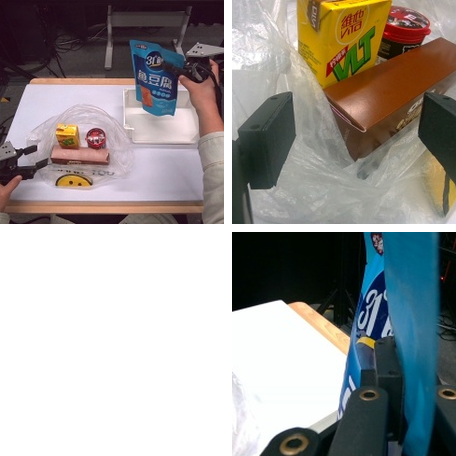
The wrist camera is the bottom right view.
distance from camera to the spot at (x=264, y=327) (metres)	0.6
the spot at (x=274, y=233) camera range (metres)	1.3
camera-to-spot at (x=352, y=288) distance (metres)	1.6
the spot at (x=446, y=374) depth (from camera) (metres)	1.4
the spot at (x=301, y=412) depth value (metres)	0.4
depth to the spot at (x=359, y=250) (metres)	1.4
the spot at (x=233, y=394) observed depth (metres)	0.3
